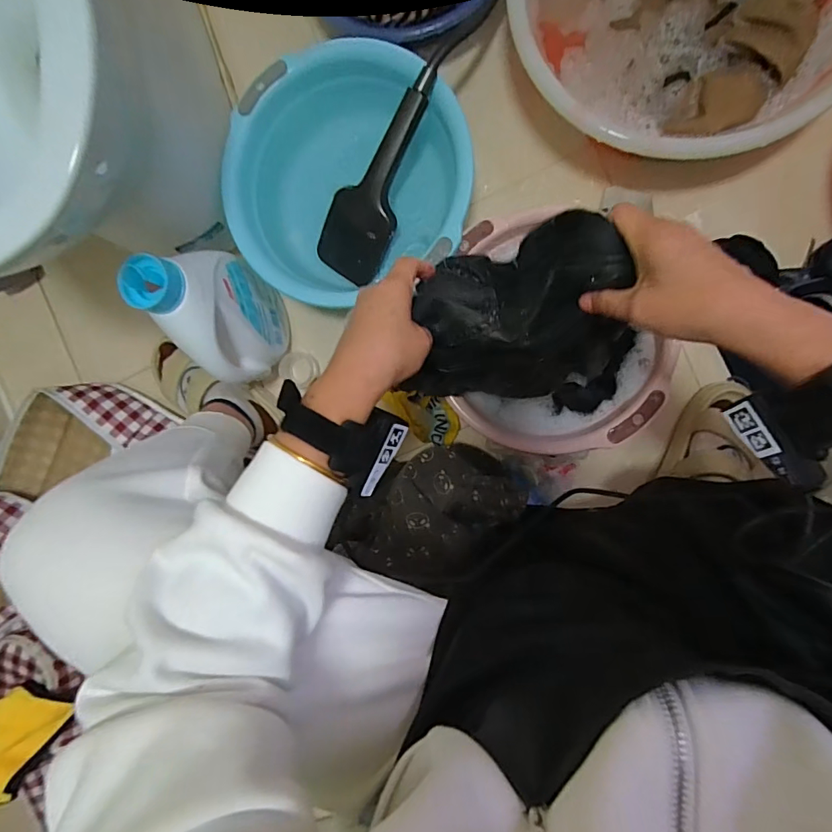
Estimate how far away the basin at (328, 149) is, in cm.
65.4
